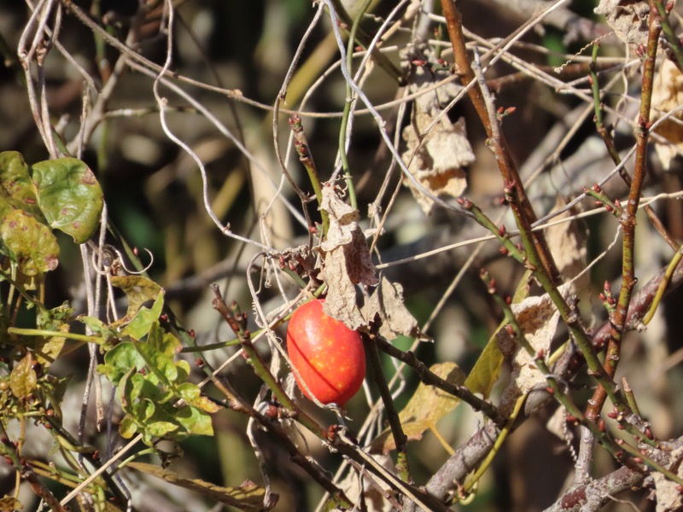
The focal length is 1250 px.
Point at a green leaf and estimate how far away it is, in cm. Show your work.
Location: (68, 196)
Endpoints: (49, 160), (90, 236)
Size in pixels = √((90 − 49)² + (236 − 160)²) = 86 px
Actual size ≈ 4.3 cm
Distance from the camera = focal length × actual size ÷ size in pixels = 1250 × 4.3 ÷ 86 = 62.5 cm
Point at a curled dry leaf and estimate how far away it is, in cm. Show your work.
Location: (437, 144)
Endpoints: (423, 67), (430, 211)
Size in pixels = √((430 − 423)² + (211 − 67)²) = 144 px
Actual size ≈ 8.4 cm
Distance from the camera = focal length × actual size ÷ size in pixels = 1250 × 8.4 ÷ 144 = 72.9 cm
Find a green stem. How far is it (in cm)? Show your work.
Location: (389, 412)
Endpoints: (365, 337), (410, 482)
Size in pixels = √((410 − 365)² + (482 − 337)²) = 152 px
Actual size ≈ 7.5 cm
Distance from the camera = focal length × actual size ÷ size in pixels = 1250 × 7.5 ÷ 152 = 61.7 cm
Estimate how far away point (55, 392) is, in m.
0.62
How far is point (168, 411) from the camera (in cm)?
58.5
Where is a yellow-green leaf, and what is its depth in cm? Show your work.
Location: (423, 408)
Endpoints: (376, 452), (461, 369)
Size in pixels = √((461 − 376)² + (452 − 369)²) = 119 px
Actual size ≈ 6.6 cm
Distance from the camera = focal length × actual size ÷ size in pixels = 1250 × 6.6 ÷ 119 = 69.3 cm
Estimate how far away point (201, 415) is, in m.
0.58
